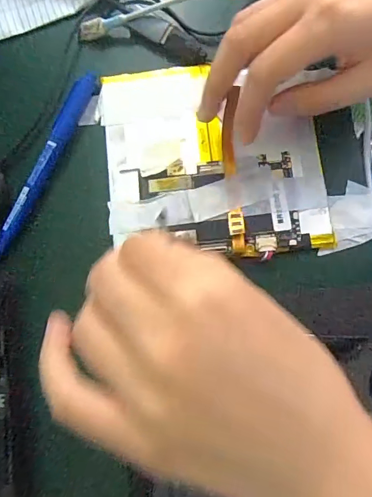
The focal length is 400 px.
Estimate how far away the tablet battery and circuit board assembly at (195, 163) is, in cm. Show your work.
Endpoints: (107, 161), (321, 161)
Physical size ≈ 13.1 cm
Size in pixels = 321 − 107 = 214 px
Distance from the camera = focal length × physical size / size in pixels = 400 × 13.1 / 214 = 24.5 cm
